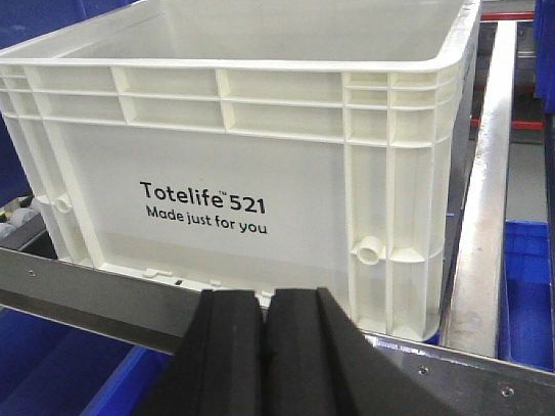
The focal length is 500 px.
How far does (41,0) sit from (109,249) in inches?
16.17

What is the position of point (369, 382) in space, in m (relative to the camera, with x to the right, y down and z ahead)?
(0.014, 0.027, 0.080)

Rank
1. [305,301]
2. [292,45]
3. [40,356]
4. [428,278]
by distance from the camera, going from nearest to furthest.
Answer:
[305,301]
[428,278]
[292,45]
[40,356]

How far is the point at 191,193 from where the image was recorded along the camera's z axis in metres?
0.414

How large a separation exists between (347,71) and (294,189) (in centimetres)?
10.5

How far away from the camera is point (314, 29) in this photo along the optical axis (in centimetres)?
58.6

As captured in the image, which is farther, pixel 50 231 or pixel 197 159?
pixel 50 231

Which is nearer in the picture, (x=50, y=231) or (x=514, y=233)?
(x=50, y=231)

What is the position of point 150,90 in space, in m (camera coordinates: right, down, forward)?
(-0.091, -0.085, 0.359)

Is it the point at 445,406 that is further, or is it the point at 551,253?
the point at 551,253

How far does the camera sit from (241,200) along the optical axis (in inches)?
15.61

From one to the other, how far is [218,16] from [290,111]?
35.8cm

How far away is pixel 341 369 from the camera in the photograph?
0.084m

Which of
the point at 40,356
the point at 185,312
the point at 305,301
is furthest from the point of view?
the point at 40,356

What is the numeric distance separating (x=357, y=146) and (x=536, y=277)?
104.4 centimetres

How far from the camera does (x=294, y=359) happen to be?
0.091 meters

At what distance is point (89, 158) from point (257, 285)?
0.184 meters

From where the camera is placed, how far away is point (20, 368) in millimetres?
1076

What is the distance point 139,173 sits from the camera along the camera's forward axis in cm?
42.3

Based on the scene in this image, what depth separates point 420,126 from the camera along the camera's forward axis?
301 millimetres

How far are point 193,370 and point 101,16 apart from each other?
0.554m

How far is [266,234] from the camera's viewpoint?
1.341 ft

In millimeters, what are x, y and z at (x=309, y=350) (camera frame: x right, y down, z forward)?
(6, 26, 93)
